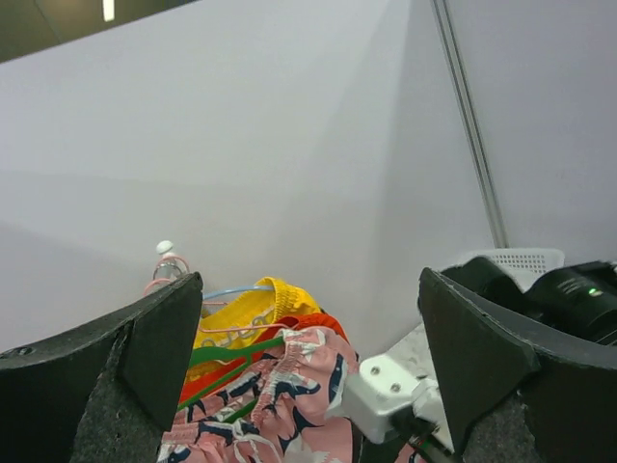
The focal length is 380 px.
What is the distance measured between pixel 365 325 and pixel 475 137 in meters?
0.601

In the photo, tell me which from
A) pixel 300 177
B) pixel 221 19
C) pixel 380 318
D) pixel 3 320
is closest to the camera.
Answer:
pixel 3 320

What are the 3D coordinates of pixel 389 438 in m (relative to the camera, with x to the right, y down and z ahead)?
(0.046, 0.124, 0.227)

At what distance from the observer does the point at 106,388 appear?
0.266 feet

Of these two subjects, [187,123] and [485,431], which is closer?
[485,431]

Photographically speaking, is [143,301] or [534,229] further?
[534,229]

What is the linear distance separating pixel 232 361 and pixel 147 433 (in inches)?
18.20

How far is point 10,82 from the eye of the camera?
59.8cm

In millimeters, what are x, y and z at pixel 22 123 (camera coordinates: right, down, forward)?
(-479, -179, 613)

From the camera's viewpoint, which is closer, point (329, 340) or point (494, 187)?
point (329, 340)

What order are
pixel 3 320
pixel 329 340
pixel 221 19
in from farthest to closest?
pixel 221 19 > pixel 3 320 > pixel 329 340

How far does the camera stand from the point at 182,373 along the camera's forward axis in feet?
0.419

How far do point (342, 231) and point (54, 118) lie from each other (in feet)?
2.021

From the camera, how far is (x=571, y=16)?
74.7 cm

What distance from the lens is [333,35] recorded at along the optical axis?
0.834 m

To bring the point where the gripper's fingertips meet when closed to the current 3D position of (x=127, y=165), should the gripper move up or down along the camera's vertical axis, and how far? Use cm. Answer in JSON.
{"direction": "up", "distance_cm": 14.3}

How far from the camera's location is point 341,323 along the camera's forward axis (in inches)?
37.91

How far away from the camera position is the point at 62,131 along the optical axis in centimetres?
63.9

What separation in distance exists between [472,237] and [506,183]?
0.183 metres

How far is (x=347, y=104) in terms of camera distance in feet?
2.877

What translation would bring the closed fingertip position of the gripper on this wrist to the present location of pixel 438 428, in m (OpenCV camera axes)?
(0.083, 0.110, 0.097)

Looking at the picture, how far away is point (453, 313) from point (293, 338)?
44.9cm

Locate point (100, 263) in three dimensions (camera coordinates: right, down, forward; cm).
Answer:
(-39.7, 5.7, 69.7)

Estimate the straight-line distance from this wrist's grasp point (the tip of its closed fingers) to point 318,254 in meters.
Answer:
0.754

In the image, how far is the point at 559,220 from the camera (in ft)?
3.227

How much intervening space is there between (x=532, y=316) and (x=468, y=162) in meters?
0.880

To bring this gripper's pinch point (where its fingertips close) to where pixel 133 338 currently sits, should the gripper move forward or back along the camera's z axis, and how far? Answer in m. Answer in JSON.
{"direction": "back", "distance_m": 0.056}
